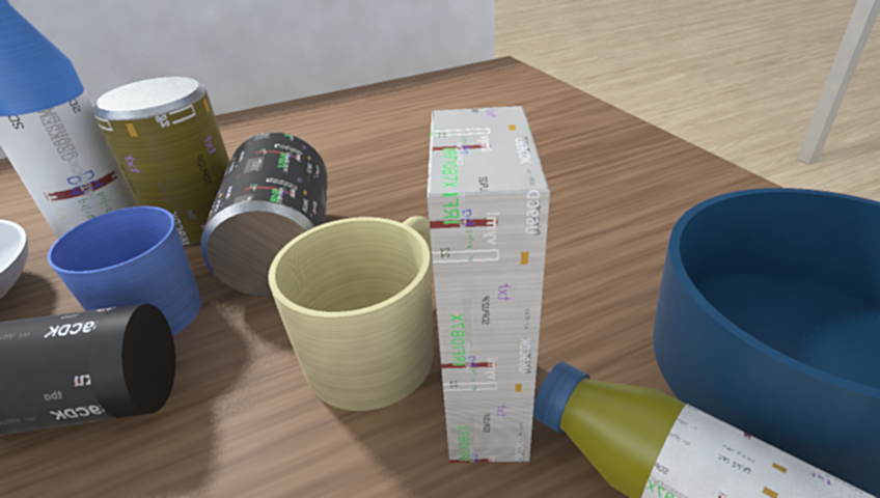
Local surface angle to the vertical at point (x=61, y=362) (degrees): 51
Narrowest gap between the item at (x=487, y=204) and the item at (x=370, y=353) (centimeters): 0.6
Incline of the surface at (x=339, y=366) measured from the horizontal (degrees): 88
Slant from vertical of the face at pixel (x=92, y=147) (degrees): 0
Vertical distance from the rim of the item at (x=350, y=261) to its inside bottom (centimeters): 6.5
